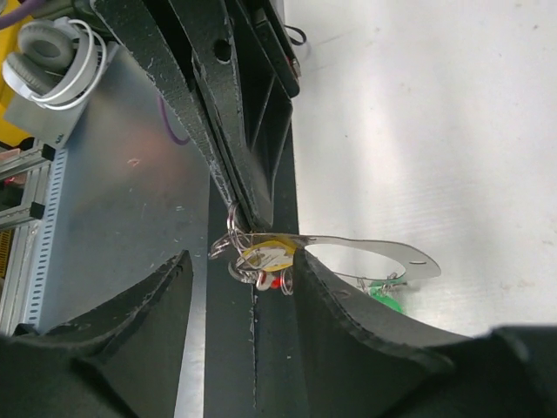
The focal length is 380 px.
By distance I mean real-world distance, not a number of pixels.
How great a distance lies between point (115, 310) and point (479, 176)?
38.8 cm

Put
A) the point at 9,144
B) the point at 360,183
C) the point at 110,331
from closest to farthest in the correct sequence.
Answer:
the point at 110,331, the point at 360,183, the point at 9,144

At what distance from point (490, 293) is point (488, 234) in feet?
0.18

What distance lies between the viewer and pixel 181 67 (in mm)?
165

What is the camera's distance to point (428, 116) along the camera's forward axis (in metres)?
0.43

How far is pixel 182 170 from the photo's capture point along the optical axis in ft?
1.81

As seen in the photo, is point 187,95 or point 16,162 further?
point 16,162

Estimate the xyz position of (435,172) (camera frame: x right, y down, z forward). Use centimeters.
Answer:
(16.2, -3.7, 40.5)

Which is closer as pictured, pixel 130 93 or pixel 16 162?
pixel 130 93

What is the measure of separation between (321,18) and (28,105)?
2.145 feet

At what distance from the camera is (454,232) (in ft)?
1.24

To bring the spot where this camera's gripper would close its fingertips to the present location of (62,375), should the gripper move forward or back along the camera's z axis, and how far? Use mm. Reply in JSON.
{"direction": "back", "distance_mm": 104}

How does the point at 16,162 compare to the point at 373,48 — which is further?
the point at 16,162

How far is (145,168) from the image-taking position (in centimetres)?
58.6

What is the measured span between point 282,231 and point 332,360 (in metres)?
0.37

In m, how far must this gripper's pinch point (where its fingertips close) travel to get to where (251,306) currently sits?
0.30

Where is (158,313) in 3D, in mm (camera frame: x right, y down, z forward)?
(-28, 25, 87)

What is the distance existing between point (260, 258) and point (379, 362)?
14.0cm

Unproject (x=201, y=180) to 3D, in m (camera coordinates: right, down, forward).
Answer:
(-0.111, -0.040, 0.530)

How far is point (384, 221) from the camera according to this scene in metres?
0.41

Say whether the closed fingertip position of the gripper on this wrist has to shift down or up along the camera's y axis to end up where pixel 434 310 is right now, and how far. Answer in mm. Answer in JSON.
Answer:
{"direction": "down", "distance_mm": 76}

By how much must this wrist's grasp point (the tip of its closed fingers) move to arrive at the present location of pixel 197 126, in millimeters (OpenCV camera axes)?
(-23, -57, 23)

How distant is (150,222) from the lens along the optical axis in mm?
546

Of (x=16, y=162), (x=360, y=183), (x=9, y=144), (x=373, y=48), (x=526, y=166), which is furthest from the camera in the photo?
(x=9, y=144)

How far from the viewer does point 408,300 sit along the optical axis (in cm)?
37.5

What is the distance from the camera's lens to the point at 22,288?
0.62m

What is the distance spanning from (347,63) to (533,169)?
244 mm
